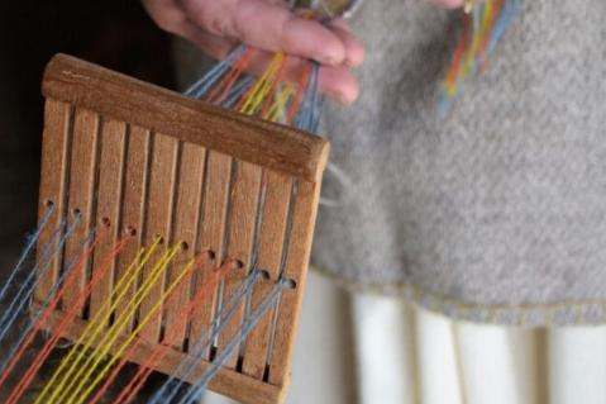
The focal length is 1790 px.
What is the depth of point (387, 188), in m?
0.905
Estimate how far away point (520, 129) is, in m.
0.843
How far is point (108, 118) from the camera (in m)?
0.736
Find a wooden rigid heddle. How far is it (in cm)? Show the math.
Pixel: (186, 207)
Endpoints: (49, 62), (292, 341)
Apparent span = sqrt((292 - 49)^2 + (341 - 62)^2) = 370 px
True span: about 15.2 cm
Distance from the camera = focal length * true span / apparent span = 1790 * 15.2 / 370 = 73.5 cm
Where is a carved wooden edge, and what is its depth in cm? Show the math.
Pixel: (184, 117)
Endpoints: (44, 74), (323, 162)
Apparent span = sqrt((323 - 44)^2 + (162 - 74)^2) = 293 px
True span: about 11.7 cm
Distance from the camera = focal length * true span / apparent span = 1790 * 11.7 / 293 = 71.5 cm
